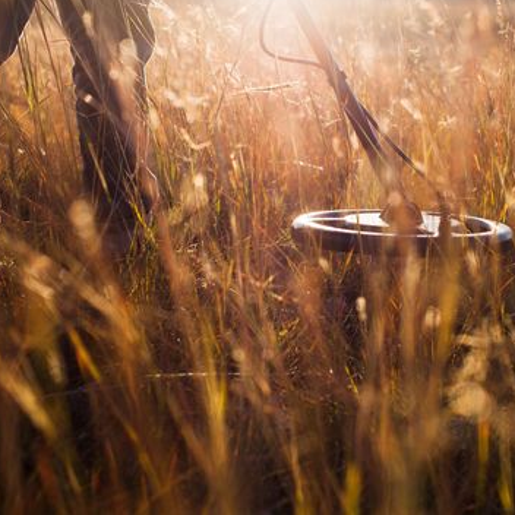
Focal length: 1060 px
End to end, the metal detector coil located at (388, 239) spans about 28 centimeters.
